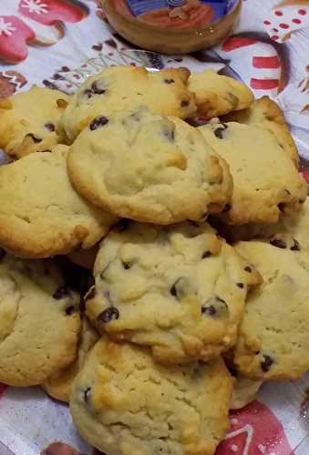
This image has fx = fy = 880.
Measure the width of the cookie seen at x=169, y=289 from the image.
67 mm
